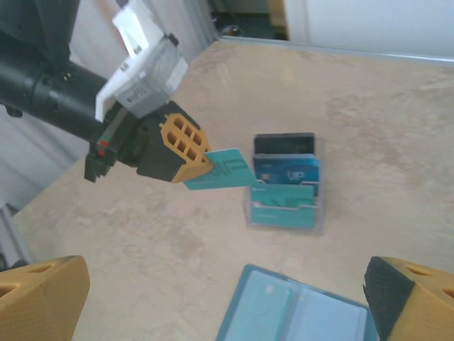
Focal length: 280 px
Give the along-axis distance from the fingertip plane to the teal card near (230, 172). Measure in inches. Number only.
6.9
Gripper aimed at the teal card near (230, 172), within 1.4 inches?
No.
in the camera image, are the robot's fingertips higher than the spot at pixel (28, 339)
Yes.
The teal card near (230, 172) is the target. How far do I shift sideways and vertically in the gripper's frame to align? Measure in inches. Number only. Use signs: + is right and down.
0.1, 2.1
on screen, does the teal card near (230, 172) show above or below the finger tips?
Above.
